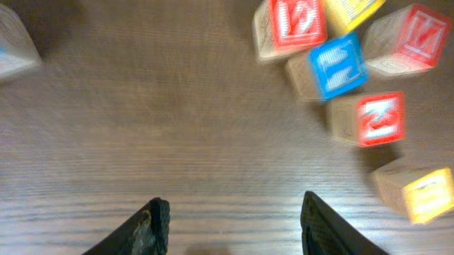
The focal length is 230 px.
**A vertical line starts at the photo's centre and slides sideways. To reach a side edge without ever crossing the wooden block at x=366, y=115, which way should it slide, right or left? Answer in JSON.**
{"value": "left"}

**A card covers exactly one half of the image, left or right. Which half must it be if the yellow block at x=429, y=192 is hidden? Answer in JSON.**
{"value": "right"}

**If the robot kept only the right half of the image, would the yellow block at x=429, y=192 still be visible? Answer in JSON.**
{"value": "yes"}

**If the wrist camera were remounted upside down, on which side of the wooden block at x=366, y=115 would the gripper show up in its photos, left or right? Answer in JSON.**
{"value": "right"}

